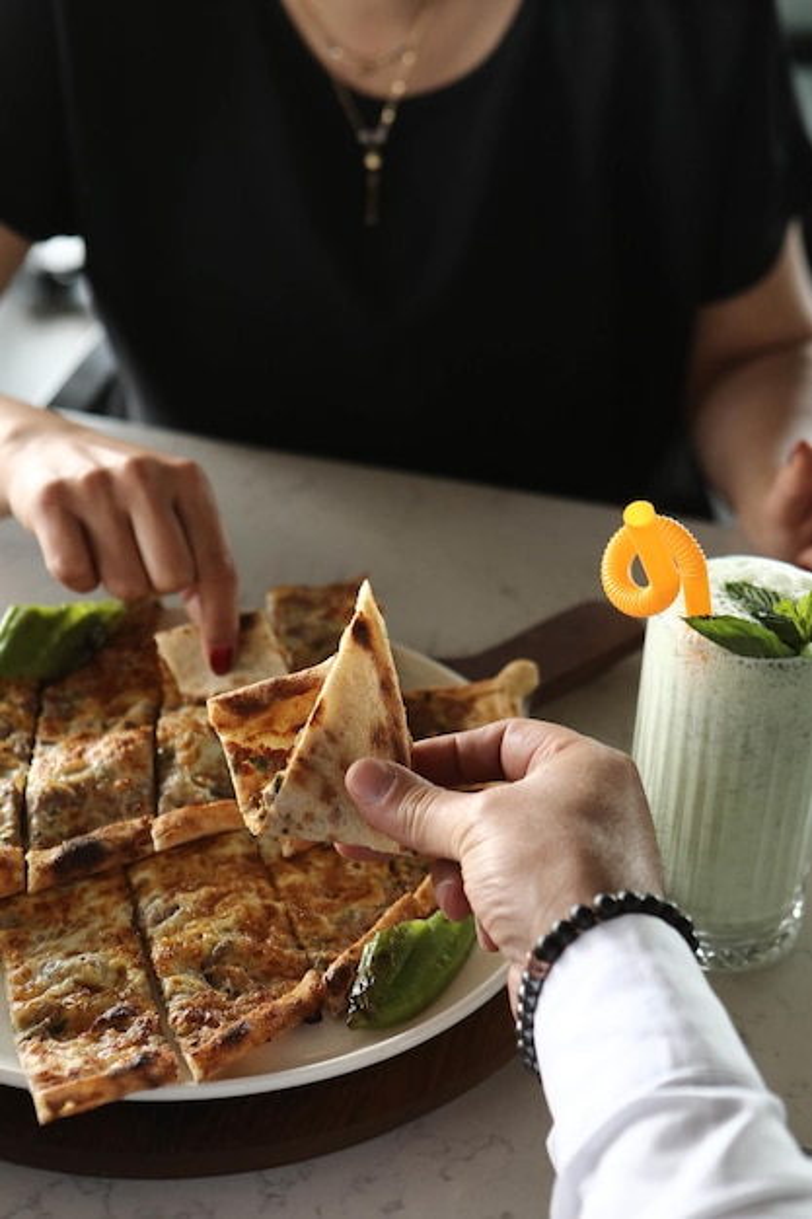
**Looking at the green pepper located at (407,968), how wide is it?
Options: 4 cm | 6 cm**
4 cm

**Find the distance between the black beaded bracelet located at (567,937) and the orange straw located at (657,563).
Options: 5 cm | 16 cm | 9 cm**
16 cm

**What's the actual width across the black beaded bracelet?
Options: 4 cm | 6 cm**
6 cm

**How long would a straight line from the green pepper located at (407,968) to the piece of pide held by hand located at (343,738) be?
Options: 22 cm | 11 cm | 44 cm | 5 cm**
11 cm

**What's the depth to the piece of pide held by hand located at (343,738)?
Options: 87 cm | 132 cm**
87 cm

